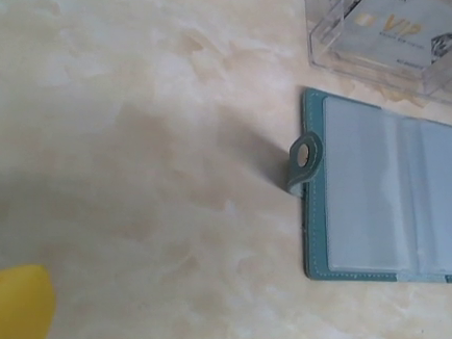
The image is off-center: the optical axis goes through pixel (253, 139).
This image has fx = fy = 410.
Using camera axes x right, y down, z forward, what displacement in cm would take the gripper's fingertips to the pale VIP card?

(8.4, -9.9, 14.2)

